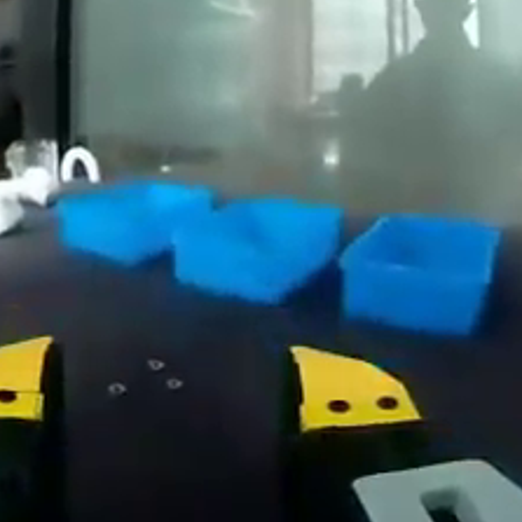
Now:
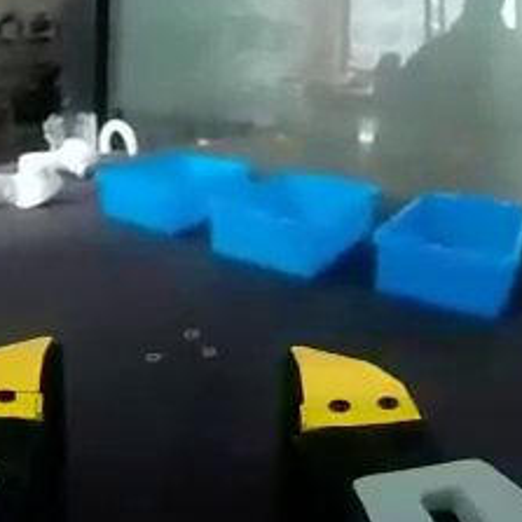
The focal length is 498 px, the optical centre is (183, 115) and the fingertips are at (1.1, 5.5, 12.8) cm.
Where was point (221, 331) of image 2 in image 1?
[186, 360]
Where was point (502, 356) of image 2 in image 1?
[478, 372]
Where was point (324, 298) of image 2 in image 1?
[293, 322]
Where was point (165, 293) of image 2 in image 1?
[130, 321]
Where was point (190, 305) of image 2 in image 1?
[157, 332]
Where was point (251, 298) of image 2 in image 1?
[220, 324]
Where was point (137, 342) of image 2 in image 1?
[100, 373]
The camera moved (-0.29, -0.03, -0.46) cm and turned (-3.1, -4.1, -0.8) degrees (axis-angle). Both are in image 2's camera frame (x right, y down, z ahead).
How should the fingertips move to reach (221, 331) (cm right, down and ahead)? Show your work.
In image 1: (186, 360)
Lens distortion: too large to triangulate
Depth ≈ 31.5 cm
Right of the camera ≈ 2.6 cm
Down from the camera ≈ 14.6 cm
From the fingertips = (right, down, depth) − fingertips = (2.6, 14.6, 31.5) − (1.1, 5.5, 12.8) = (1.5, 9.1, 18.7) cm
Would closing now pinch that exact spot? no
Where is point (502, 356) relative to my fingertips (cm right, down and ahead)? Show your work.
In image 1: (478, 372)
Lens distortion: too large to triangulate
Depth ≈ 24.5 cm
Right of the camera ≈ 20.6 cm
Down from the camera ≈ 15.6 cm
From the fingertips = (right, down, depth) − fingertips = (20.6, 15.6, 24.5) − (1.1, 5.5, 12.8) = (19.5, 10.1, 11.7) cm
Would closing now pinch that exact spot? no
